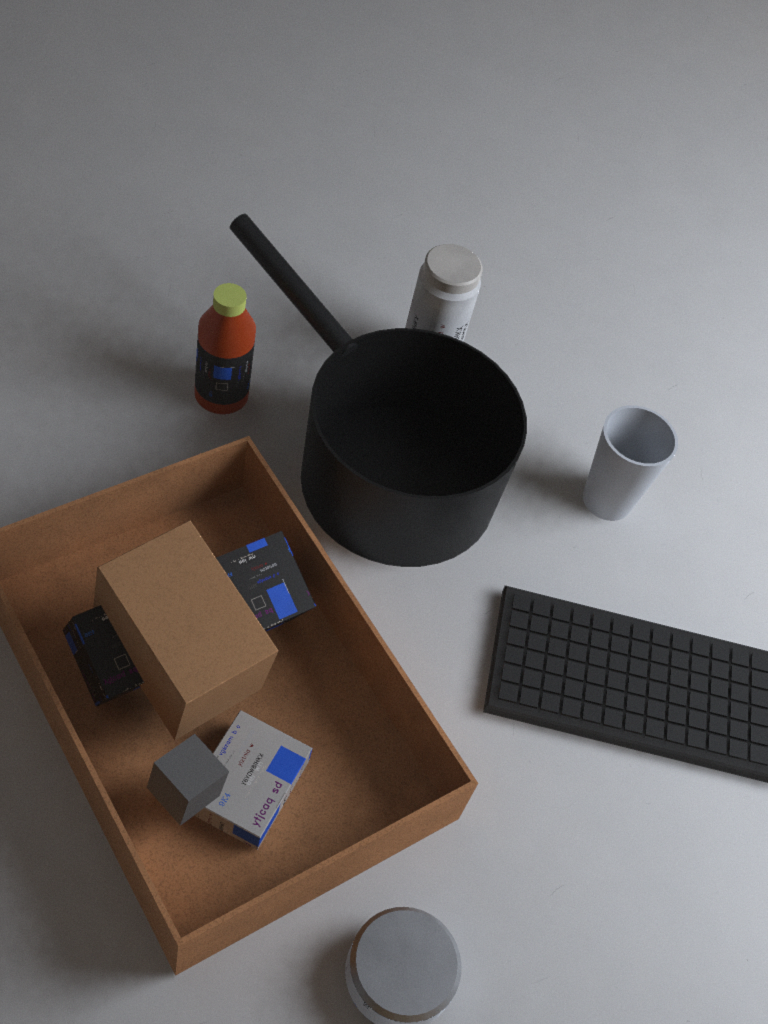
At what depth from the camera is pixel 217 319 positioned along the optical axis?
3.864ft

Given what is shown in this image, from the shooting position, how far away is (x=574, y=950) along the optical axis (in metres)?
1.014

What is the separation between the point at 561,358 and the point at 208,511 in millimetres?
438

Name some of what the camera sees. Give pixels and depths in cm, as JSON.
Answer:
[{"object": "box", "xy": [254, 778], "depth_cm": 102.2}]

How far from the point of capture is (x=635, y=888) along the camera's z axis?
1052 mm

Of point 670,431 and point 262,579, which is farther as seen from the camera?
point 670,431

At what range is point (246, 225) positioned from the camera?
1221 millimetres

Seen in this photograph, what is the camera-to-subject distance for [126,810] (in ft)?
3.340

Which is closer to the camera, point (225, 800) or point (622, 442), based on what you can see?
point (225, 800)

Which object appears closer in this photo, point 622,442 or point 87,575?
point 87,575

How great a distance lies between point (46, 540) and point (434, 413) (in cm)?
41.4

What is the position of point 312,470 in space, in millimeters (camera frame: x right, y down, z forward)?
(-66, -38, 1172)

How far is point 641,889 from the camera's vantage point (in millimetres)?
1052

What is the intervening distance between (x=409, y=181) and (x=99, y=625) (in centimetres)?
74.0

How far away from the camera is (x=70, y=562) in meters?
1.140

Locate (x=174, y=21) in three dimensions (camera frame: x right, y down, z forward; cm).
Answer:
(-26.6, -62.2, 161.8)

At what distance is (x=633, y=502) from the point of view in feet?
4.076

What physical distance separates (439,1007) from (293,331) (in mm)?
702
